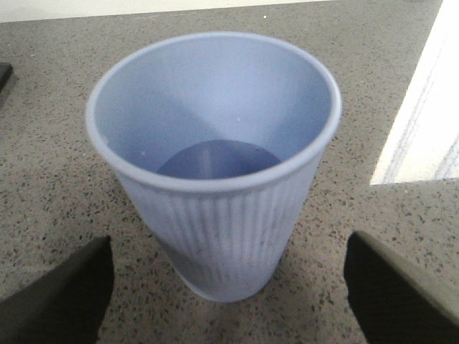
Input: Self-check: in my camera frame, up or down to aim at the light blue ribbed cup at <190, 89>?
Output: up
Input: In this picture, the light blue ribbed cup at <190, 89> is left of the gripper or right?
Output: left
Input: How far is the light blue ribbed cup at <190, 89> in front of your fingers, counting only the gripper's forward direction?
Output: around 5.9 cm
